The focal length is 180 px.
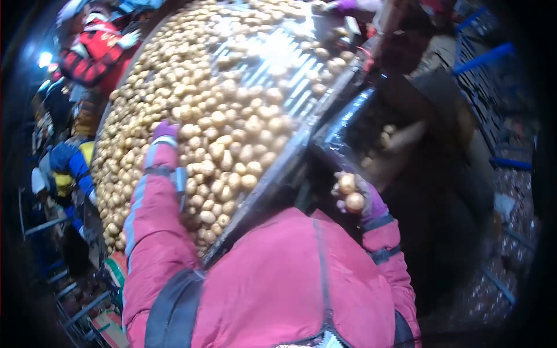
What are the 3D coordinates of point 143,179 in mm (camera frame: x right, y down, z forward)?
(-288, 6, 316)

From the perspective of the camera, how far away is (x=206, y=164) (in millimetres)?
516

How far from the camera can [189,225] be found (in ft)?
1.810

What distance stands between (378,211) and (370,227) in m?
0.042

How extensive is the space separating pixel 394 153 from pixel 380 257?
443 millimetres

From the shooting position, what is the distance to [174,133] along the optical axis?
45.4cm

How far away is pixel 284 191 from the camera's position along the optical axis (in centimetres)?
134.2

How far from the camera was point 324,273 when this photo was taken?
197mm

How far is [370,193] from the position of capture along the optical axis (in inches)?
14.48

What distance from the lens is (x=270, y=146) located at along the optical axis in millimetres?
526

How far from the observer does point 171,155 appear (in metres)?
0.400

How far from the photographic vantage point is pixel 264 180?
515mm

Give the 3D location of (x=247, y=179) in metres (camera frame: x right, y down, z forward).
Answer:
(-0.079, 0.009, 0.527)

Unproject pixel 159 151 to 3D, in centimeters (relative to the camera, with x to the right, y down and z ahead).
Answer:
(-28.9, -6.4, 38.0)

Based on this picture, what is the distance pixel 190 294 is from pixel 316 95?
57.2cm
